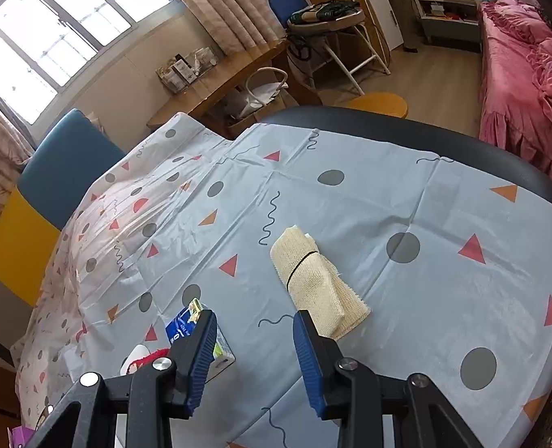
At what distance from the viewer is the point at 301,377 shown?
6.65 inches

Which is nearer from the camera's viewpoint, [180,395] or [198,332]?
[180,395]

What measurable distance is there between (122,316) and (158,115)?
3.068ft

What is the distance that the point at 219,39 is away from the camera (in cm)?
96.6

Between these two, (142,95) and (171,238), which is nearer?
(171,238)

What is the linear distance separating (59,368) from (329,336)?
55.5 centimetres

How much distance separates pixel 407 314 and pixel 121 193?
599 millimetres

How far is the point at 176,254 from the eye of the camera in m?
0.332

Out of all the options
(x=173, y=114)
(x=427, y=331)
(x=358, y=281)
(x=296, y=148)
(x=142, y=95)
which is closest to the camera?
(x=427, y=331)

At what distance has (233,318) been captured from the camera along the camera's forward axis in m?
0.232

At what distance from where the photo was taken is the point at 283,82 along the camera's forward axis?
81.5 centimetres

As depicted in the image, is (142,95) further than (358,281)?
Yes

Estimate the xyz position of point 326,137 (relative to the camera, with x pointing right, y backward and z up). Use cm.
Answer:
(7.1, -32.5, 11.9)

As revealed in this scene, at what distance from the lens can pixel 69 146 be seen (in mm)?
632

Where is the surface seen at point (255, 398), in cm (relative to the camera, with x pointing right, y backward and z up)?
(-1.4, -17.2, -14.7)

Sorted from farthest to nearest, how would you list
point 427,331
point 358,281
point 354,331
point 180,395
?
point 358,281 > point 354,331 > point 427,331 > point 180,395

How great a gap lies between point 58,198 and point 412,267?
100.1 centimetres

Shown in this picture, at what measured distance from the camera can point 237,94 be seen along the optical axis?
771 millimetres

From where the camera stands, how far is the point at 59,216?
0.644 metres

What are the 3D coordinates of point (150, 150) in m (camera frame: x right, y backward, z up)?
(-0.333, -0.591, 0.207)

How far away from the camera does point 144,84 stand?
94.3 centimetres

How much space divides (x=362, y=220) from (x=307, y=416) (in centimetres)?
17.8

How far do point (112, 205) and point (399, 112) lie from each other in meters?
0.899
